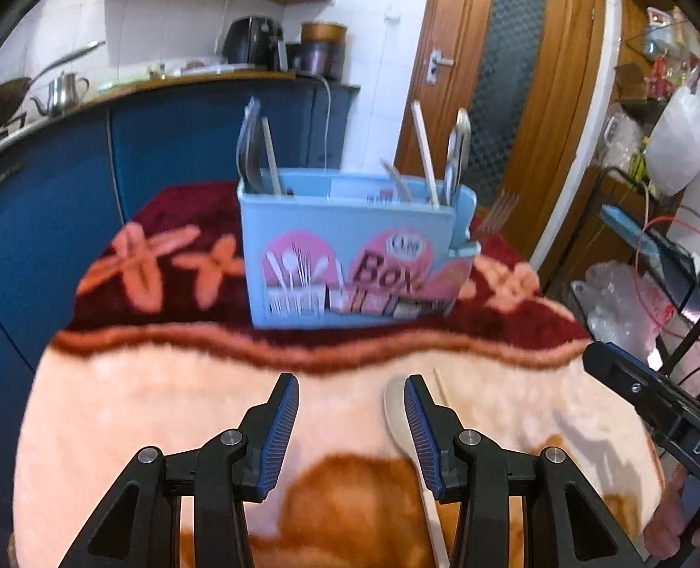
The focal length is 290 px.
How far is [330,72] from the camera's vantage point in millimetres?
1123

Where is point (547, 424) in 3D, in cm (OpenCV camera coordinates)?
(16.0, 11.1, 17.7)

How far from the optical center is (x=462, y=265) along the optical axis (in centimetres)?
23.1

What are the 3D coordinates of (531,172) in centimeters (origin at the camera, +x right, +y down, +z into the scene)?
(87.9, -56.3, 116.1)

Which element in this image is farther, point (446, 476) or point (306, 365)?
point (306, 365)

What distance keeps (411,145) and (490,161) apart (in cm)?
39.6

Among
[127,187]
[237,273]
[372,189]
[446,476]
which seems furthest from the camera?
[127,187]

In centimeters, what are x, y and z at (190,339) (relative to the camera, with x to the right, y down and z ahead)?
(-12.3, 4.1, 19.9)

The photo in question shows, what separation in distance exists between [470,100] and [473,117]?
86 millimetres

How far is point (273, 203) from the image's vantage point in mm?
165

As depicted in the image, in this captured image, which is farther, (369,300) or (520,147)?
(520,147)

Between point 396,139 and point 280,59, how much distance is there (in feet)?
2.409

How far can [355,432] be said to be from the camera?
16.5 centimetres

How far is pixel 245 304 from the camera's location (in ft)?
0.795

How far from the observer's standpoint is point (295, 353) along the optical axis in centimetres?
20.7

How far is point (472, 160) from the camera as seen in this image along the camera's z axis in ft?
4.090

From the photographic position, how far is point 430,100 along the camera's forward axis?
1.128 meters

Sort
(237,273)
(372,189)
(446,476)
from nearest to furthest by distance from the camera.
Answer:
(446,476)
(372,189)
(237,273)

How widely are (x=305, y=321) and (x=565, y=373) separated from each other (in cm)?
25.3

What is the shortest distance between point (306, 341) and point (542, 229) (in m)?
1.527

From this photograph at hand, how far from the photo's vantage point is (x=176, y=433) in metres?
0.141

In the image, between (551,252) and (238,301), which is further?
(551,252)

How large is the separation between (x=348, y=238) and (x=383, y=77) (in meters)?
1.457
